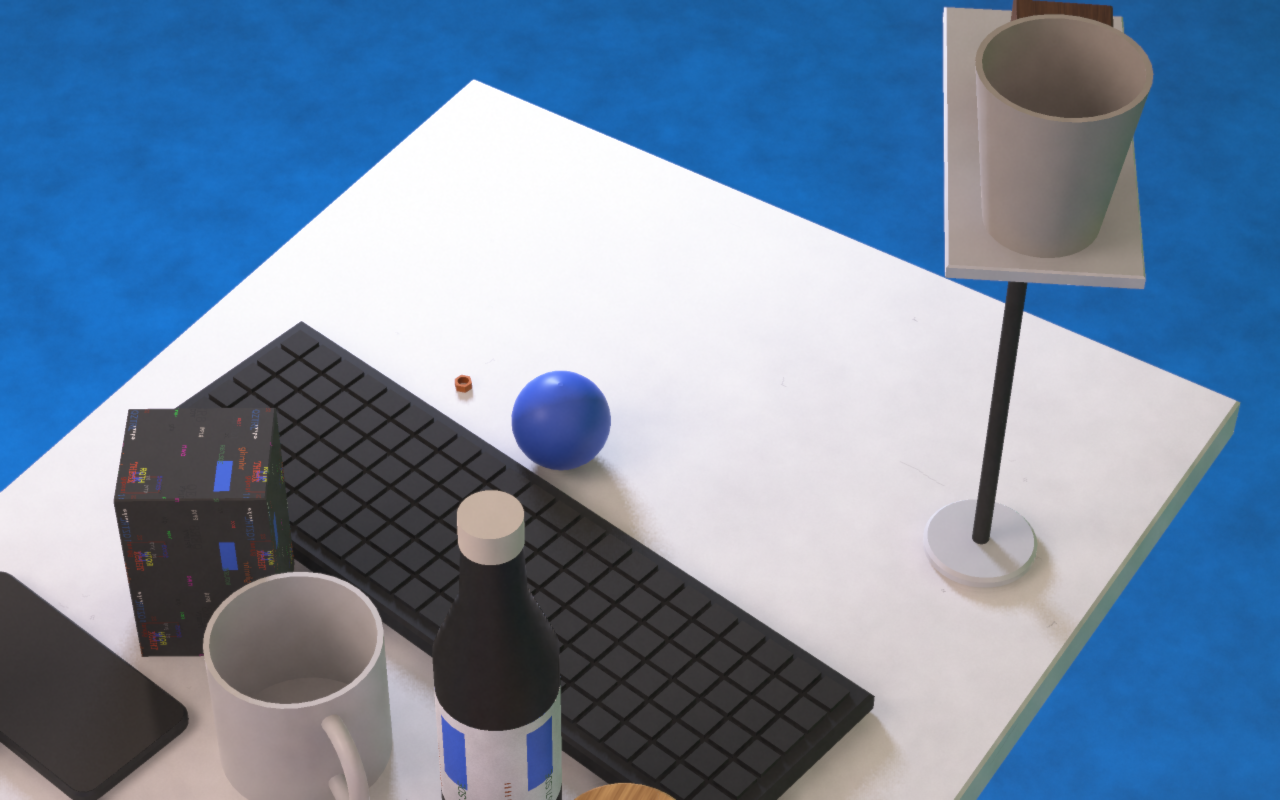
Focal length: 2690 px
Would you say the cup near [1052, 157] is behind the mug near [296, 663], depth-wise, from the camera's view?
no
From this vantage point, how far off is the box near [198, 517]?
1.36 meters
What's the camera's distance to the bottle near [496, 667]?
1.24 meters
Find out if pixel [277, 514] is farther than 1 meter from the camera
yes
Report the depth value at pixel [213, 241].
2.73 meters
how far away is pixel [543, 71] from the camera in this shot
2.94 meters
